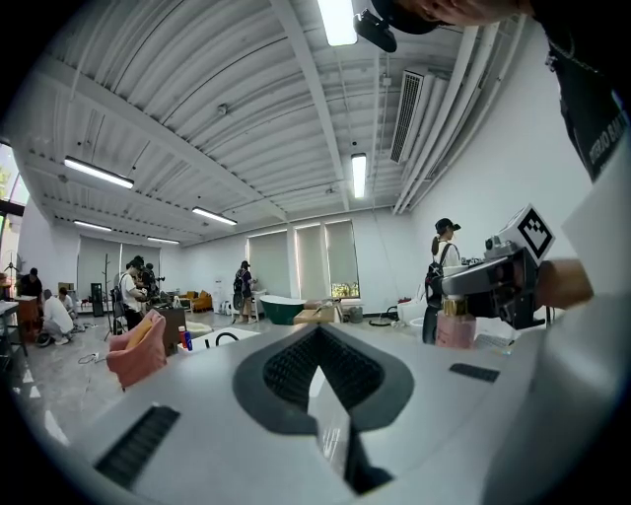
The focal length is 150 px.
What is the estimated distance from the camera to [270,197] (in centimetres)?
298.7

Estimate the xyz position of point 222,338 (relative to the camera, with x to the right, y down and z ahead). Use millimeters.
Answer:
(-1224, 1144, 1586)

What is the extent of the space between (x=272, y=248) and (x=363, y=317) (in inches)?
130.82

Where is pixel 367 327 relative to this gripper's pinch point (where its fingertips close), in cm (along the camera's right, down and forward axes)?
(107.9, 157.2, 274.4)

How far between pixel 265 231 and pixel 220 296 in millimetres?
2798

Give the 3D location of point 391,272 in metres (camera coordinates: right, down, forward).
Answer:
(1.940, 0.544, 3.533)

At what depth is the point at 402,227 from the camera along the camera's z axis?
3.543 m

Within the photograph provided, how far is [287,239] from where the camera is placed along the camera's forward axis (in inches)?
173.37

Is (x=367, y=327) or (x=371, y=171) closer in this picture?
(x=371, y=171)

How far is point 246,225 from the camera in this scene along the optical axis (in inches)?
179.78

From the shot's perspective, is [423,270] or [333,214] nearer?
[423,270]

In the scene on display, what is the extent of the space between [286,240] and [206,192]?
2.517m

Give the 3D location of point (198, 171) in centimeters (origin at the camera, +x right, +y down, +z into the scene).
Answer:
(-191.4, -131.5, 187.1)

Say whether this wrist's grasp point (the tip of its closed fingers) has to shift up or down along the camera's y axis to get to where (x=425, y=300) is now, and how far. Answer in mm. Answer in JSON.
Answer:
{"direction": "down", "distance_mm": 907}

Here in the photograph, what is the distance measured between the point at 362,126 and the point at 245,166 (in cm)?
182.0

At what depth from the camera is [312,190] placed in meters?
3.083

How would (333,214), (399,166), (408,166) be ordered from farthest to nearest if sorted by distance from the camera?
(333,214) > (399,166) > (408,166)

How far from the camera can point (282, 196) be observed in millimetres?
3221

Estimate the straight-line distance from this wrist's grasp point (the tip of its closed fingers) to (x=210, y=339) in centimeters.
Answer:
210.5

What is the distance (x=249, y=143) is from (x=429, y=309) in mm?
2932

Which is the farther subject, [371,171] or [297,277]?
[297,277]

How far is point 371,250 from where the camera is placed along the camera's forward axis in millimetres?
3756

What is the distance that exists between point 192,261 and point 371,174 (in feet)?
22.498

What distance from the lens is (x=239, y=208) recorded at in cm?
347.4

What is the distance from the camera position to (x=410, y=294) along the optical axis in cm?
331.4

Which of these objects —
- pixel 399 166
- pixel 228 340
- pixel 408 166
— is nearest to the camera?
pixel 228 340

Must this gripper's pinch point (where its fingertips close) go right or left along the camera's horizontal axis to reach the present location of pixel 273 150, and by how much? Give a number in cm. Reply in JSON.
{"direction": "left", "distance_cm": 60.9}
